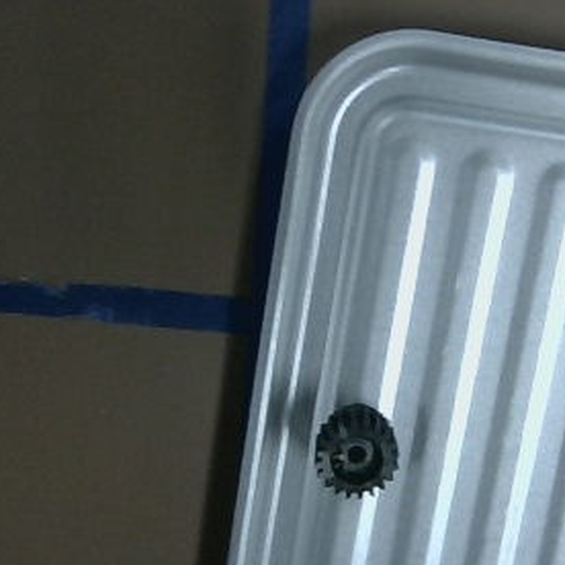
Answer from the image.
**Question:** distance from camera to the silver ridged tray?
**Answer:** roughly 24.3 centimeters

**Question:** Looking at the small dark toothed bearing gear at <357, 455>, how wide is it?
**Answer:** roughly 2.0 centimeters

